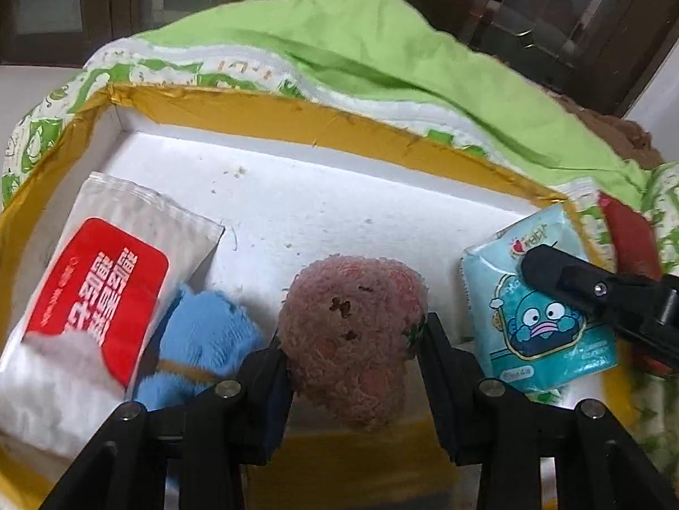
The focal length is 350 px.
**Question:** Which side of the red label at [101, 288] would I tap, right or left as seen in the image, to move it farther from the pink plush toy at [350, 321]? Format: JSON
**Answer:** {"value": "right"}

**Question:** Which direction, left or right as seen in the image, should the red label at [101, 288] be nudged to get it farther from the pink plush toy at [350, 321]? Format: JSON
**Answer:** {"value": "left"}

